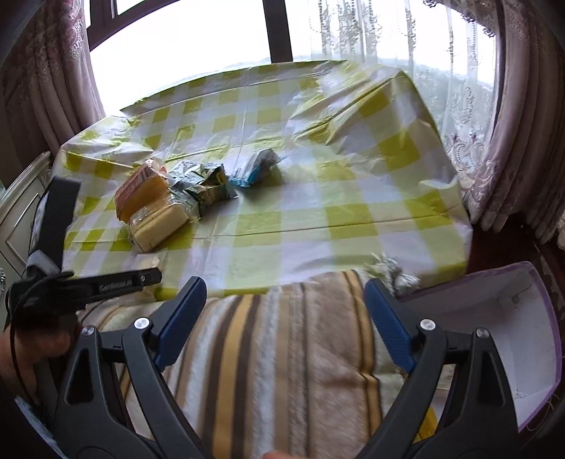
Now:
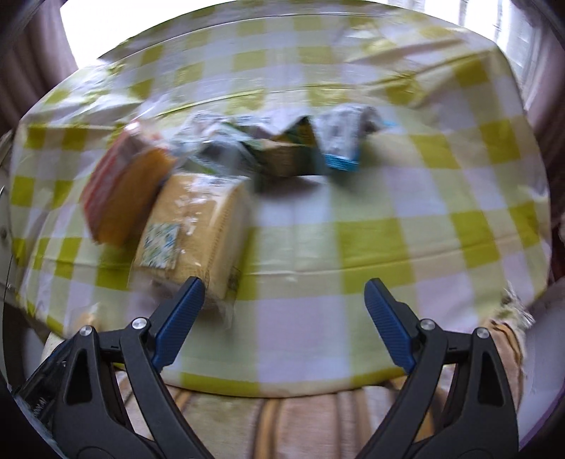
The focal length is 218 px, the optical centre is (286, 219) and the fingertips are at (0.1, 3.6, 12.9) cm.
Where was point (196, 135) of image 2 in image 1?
[180, 173]
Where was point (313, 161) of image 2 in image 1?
[228, 191]
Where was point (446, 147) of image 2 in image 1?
[347, 167]
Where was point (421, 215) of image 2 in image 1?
[298, 209]
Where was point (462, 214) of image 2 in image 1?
[337, 206]
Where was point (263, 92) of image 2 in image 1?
[227, 147]
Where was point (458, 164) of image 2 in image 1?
[354, 176]
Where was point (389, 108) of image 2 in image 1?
[308, 148]
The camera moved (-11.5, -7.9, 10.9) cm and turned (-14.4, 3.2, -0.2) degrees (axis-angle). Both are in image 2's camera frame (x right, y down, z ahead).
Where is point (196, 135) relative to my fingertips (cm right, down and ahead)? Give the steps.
Same point in image 1: (180, 173)
Lens distortion: too large to triangulate
Depth by eye ≈ 20.1 cm
Right of the camera ≈ -9.4 cm
Down from the camera ≈ -8.8 cm
From the fingertips = (right, down, depth) - fingertips = (-9.4, -8.8, 20.1) - (0.1, 3.6, 12.9) = (-9.5, -12.4, 7.2) cm
Between the fingers? no
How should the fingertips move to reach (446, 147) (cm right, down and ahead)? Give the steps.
Same point in image 1: (347, 167)
Lens distortion: too large to triangulate
Depth by eye ≈ 19.9 cm
Right of the camera ≈ 19.3 cm
Down from the camera ≈ -8.7 cm
From the fingertips = (right, down, depth) - fingertips = (19.3, -8.7, 19.9) - (0.1, 3.6, 12.9) = (19.2, -12.3, 7.0) cm
Between the fingers? no
